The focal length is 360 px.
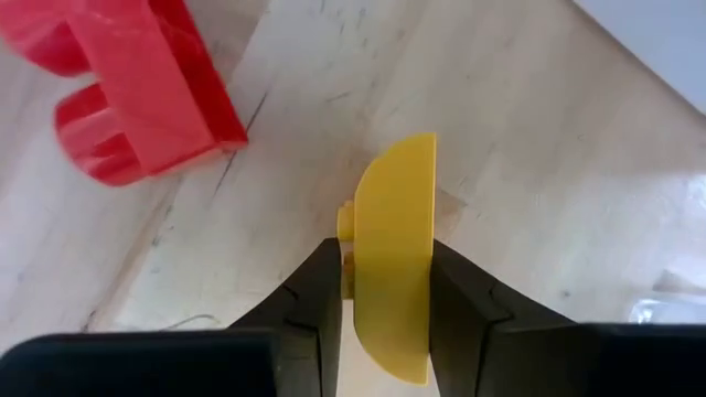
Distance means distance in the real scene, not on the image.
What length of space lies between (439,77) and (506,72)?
25mm

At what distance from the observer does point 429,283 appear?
0.289ft

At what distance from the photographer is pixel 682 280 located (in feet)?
0.469

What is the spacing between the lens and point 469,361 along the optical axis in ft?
0.221

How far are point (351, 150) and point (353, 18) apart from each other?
1.66 inches

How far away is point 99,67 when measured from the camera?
0.076 metres

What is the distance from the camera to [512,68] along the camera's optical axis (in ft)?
0.408

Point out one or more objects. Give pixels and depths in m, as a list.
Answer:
- tabletop [552, 188]: 0.131 m
- yellow block [393, 254]: 0.087 m

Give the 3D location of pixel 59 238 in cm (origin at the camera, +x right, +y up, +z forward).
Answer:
(-8.9, -1.3, 10.9)

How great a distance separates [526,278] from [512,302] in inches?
3.01

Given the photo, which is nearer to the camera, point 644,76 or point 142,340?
point 142,340

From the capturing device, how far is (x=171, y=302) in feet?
0.379

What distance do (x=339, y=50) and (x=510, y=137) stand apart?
66 millimetres

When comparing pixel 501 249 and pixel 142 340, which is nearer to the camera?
pixel 142 340

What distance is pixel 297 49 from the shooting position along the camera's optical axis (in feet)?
0.373

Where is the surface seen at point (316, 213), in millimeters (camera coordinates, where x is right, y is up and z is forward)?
(-12, -6, 119)

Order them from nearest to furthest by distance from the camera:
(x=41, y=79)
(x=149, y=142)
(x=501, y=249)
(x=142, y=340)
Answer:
1. (x=142, y=340)
2. (x=149, y=142)
3. (x=41, y=79)
4. (x=501, y=249)

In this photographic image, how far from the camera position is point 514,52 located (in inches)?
4.88
